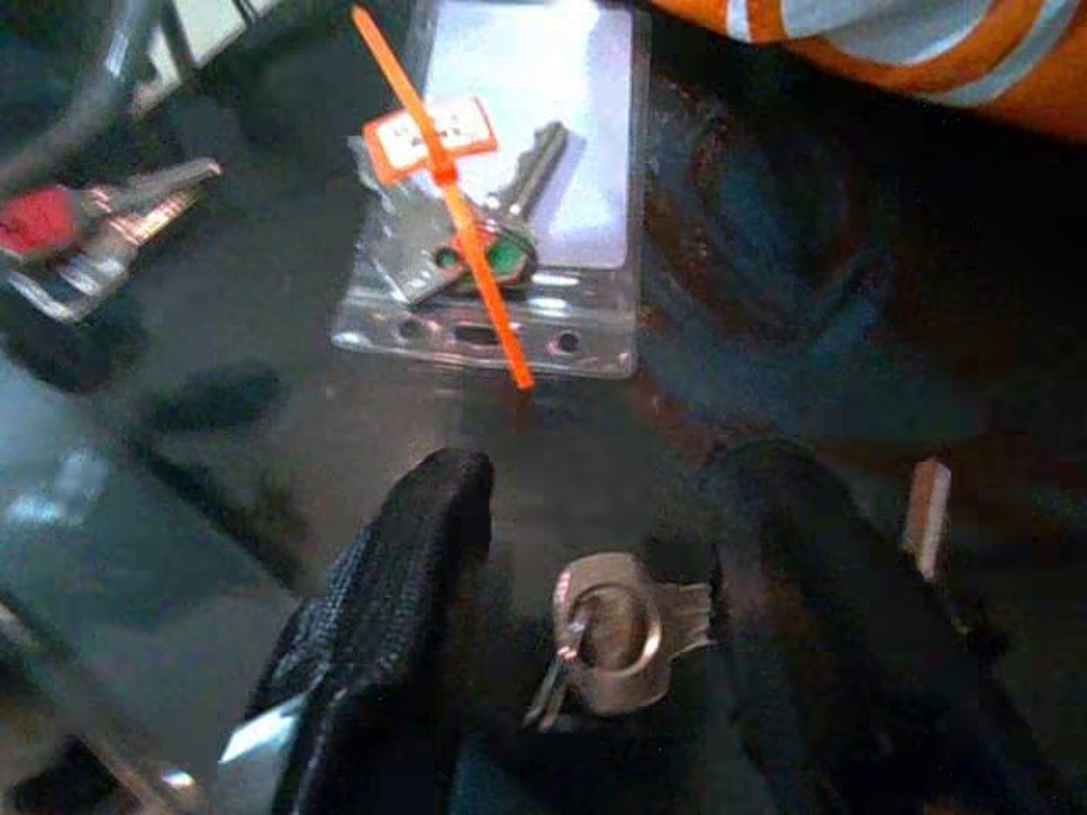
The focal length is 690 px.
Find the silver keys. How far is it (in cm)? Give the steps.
Pixel: (615, 635)
Edges: (611, 715), (644, 566)
Size in pixels = sqrt((644 - 611)^2 + (715 - 566)^2) = 153 px
Real size: about 2.5 cm
Distance from the camera = focal length * real size / size in pixels = 690 * 2.5 / 153 = 11.3 cm
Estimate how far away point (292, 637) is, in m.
0.066
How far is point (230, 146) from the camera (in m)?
0.162
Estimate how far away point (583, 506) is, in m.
0.129
